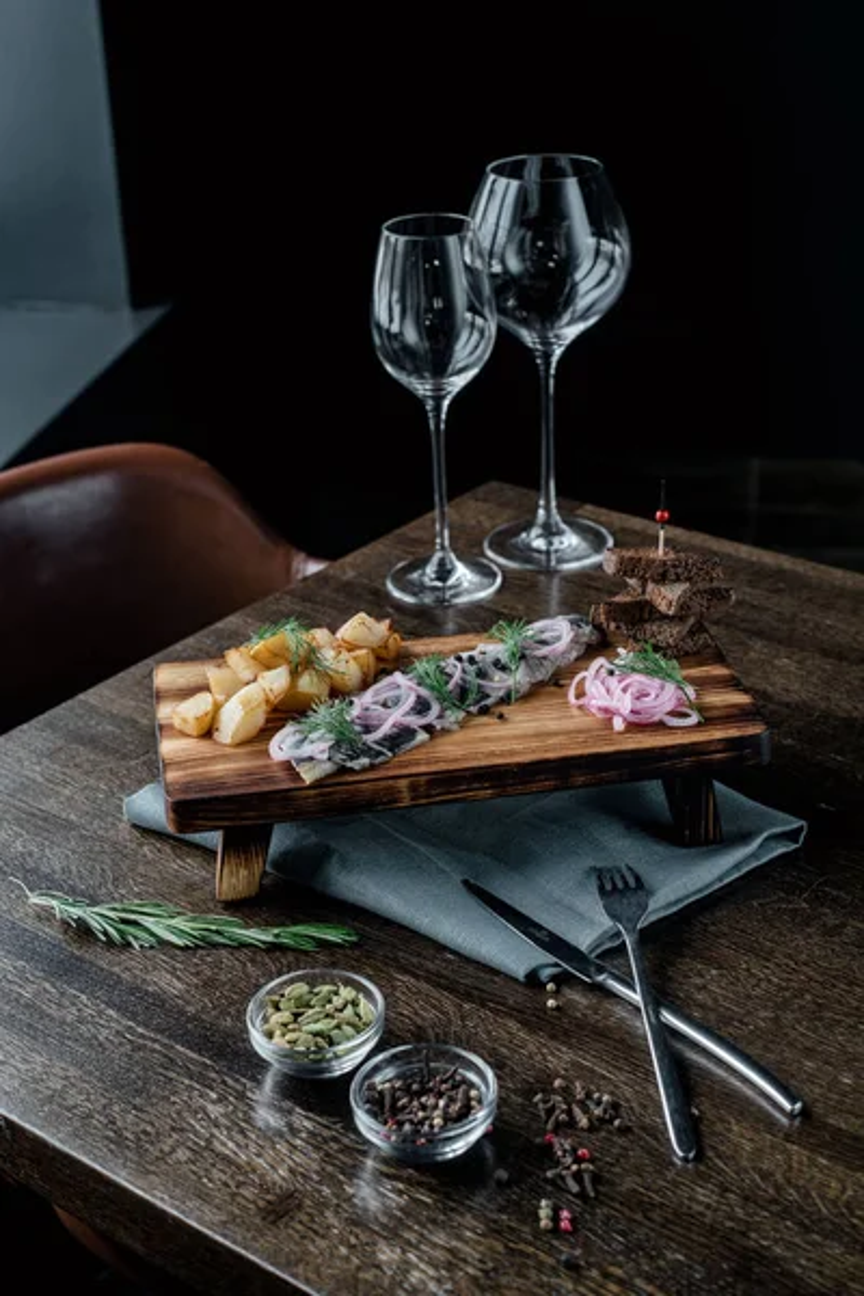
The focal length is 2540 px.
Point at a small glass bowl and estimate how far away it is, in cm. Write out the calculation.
Pixel: (435, 1137)
Endpoints: (351, 1102), (497, 1098)
Span in the image = √((497 - 351)² + (1102 - 1098)²) = 146 px
Real span ≈ 6.5 cm
Depth = focal length · real span / span in the image = 2540 · 6.5 / 146 = 113.1 cm
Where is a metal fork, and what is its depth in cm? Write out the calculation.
Pixel: (666, 1070)
Endpoints: (614, 869), (687, 1158)
Span in the image = √((687 - 614)² + (1158 - 869)²) = 298 px
Real span ≈ 14.7 cm
Depth = focal length · real span / span in the image = 2540 · 14.7 / 298 = 125.3 cm
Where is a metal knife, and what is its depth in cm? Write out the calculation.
Pixel: (627, 994)
Endpoints: (463, 882), (800, 1107)
Span in the image = √((800 - 463)² + (1107 - 882)²) = 405 px
Real span ≈ 19.5 cm
Depth = focal length · real span / span in the image = 2540 · 19.5 / 405 = 122.3 cm
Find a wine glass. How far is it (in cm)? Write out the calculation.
Pixel: (549, 309)
Endpoints: (549, 154), (549, 569)
Span in the image = 569 - 154 = 415 px
Real span ≈ 26.3 cm
Depth = focal length · real span / span in the image = 2540 · 26.3 / 415 = 161.0 cm
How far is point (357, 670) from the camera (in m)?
1.366
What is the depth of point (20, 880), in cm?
133.0
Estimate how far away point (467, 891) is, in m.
1.289
